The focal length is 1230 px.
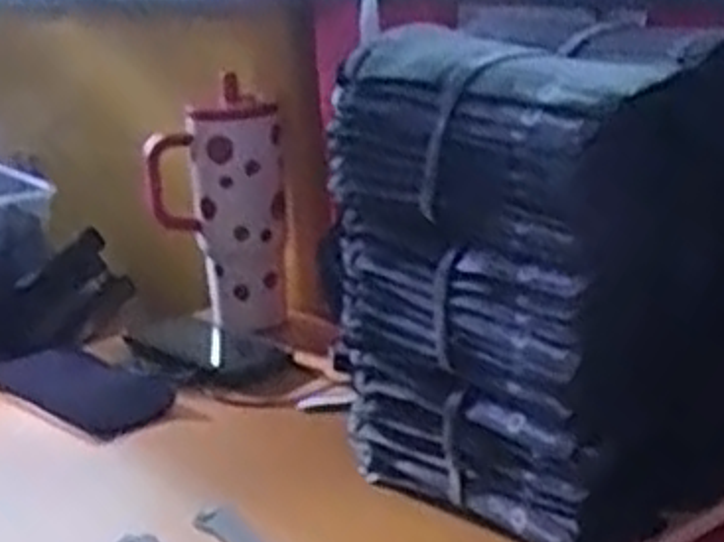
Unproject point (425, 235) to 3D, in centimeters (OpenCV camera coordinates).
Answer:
(4.3, -2.4, 83.1)

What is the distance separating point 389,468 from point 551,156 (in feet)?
0.850

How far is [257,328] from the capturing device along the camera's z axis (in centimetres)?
126.3

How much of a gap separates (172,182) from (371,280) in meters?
0.478

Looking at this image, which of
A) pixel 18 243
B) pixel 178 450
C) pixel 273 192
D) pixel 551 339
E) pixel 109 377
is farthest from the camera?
pixel 18 243

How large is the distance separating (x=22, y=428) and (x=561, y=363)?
51.9 centimetres

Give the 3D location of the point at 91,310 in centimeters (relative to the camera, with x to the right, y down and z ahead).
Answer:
(-34.5, 5.0, 155.5)

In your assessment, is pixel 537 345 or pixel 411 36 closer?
pixel 537 345

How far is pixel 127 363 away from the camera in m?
1.189

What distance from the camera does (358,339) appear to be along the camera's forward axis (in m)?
0.886

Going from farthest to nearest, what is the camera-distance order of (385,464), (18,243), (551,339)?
(18,243) > (385,464) > (551,339)

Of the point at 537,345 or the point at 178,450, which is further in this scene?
the point at 178,450

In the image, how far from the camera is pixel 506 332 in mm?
762

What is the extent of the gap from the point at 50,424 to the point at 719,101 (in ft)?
1.968

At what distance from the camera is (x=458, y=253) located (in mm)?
806

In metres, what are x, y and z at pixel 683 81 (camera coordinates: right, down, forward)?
(0.194, -0.114, 0.750)

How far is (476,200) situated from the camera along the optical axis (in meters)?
0.789

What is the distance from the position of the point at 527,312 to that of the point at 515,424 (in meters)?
0.074

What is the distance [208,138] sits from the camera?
4.273 ft

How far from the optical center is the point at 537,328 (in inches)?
29.10

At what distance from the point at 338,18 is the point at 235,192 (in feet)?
0.742

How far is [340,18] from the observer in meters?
1.353

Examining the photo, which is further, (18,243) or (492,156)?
(18,243)
